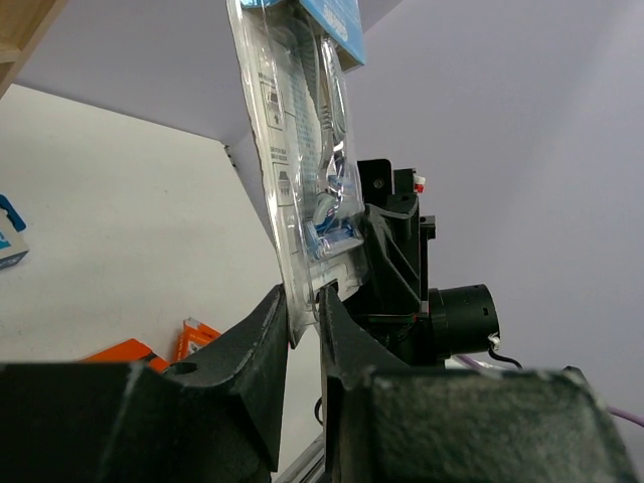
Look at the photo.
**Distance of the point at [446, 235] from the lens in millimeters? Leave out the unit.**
832

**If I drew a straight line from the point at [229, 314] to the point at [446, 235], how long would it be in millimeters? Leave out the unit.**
467

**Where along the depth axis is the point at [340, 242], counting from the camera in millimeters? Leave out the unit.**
185

